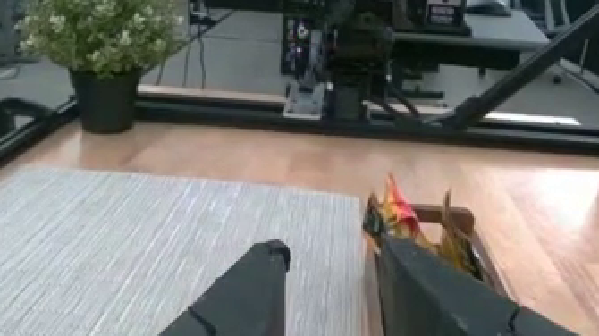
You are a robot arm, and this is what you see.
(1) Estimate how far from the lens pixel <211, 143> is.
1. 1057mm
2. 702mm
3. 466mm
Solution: 2.
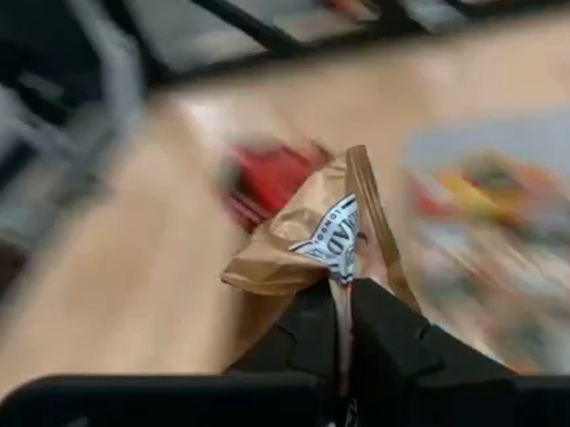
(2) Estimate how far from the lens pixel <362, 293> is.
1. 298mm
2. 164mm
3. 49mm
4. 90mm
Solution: 4.
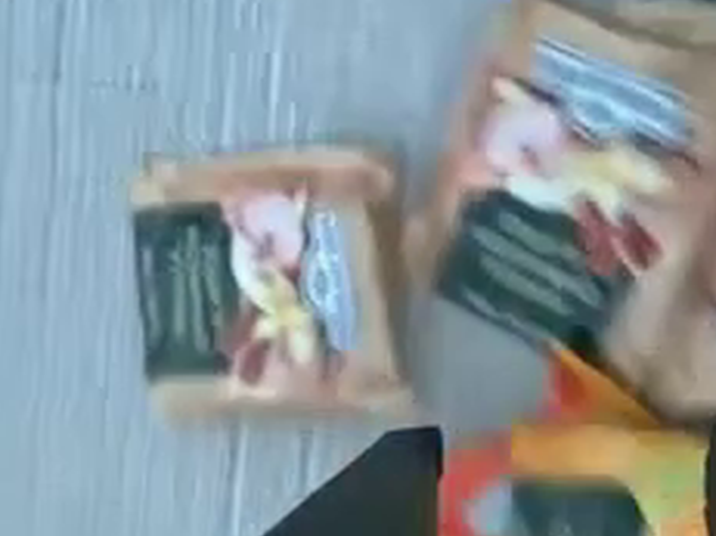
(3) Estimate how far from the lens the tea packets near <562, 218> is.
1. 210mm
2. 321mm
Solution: 1.
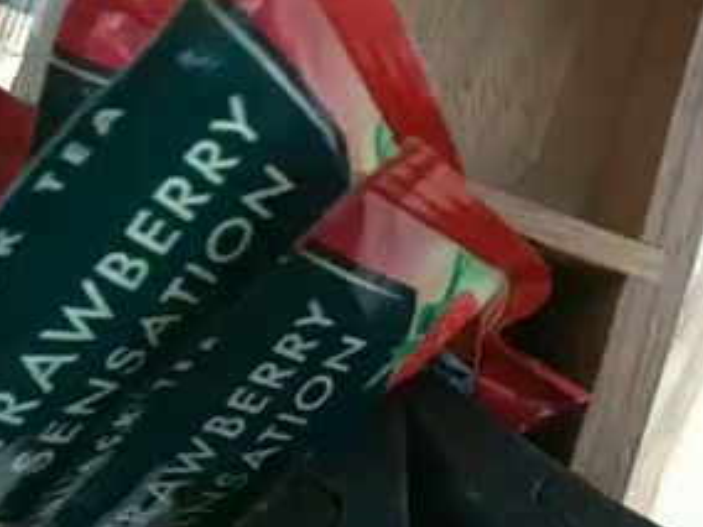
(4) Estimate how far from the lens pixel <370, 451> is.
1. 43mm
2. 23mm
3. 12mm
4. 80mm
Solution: 4.
